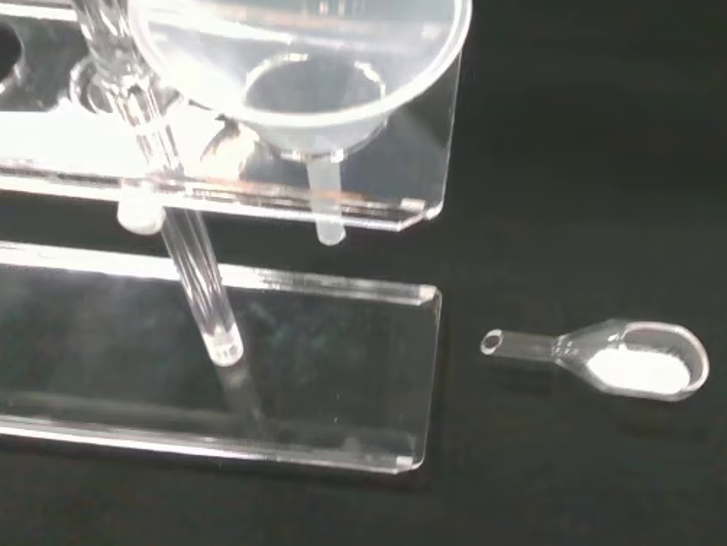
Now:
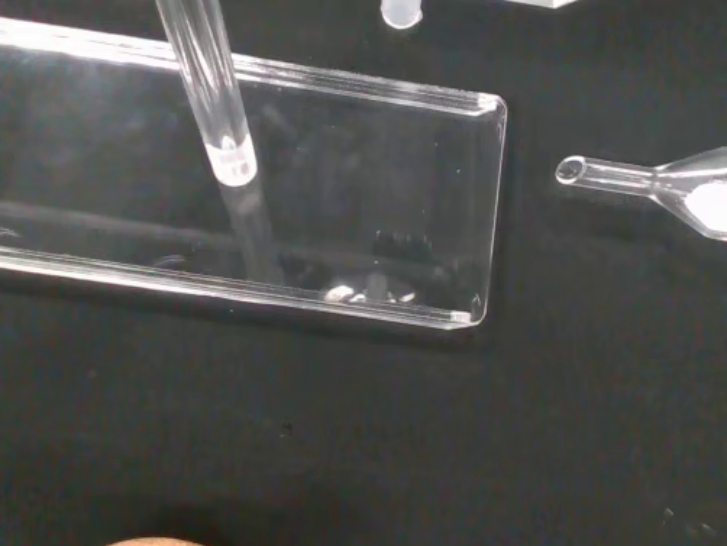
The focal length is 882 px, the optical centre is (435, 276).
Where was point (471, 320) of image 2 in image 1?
[412, 464]
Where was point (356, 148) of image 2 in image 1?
[323, 332]
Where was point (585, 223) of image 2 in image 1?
[506, 383]
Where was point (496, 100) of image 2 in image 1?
[433, 290]
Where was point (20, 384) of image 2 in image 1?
[52, 529]
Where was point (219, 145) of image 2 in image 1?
[213, 334]
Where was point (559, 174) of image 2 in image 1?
[484, 345]
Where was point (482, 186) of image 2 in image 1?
[423, 357]
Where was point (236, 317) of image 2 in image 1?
[224, 470]
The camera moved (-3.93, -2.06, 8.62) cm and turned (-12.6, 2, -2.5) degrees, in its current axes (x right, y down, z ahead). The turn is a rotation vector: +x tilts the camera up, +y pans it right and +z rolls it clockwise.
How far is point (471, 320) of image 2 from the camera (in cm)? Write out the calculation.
Match in image 1: (412, 464)
Lens distortion: small
With the camera's turn undone = (412, 464) rotated by (12.6, -2, 2.5) degrees = (378, 266)
Parallax in x = 378 − 471 = -93 px
Pixels from centre = 378 − 435 = -57 px
Depth = (focal length × move right − pixels from centre × move ahead) ÷ parallax = (882 × (-3.93) − (-57) × 8.62) ÷ (-93) = (-3466.26 − (-491.34)) ÷ (-93) = -2974.92 ÷ (-93) = 32.0 cm
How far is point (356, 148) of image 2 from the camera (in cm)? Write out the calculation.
Match in image 1: (323, 332)
Lens distortion: small
With the camera's turn undone = (323, 332) rotated by (12.6, -2, 2.5) degrees = (292, 131)
Parallax in x = 292 − 356 = -64 px
Pixels from centre = 292 − 435 = -143 px
Depth = (focal length × move right − pixels from centre × move ahead) ÷ parallax = (882 × (-3.93) − (-143) × 8.62) ÷ (-64) = (-3466.26 − (-1232.66)) ÷ (-64) = -2233.6 ÷ (-64) = 34.9 cm
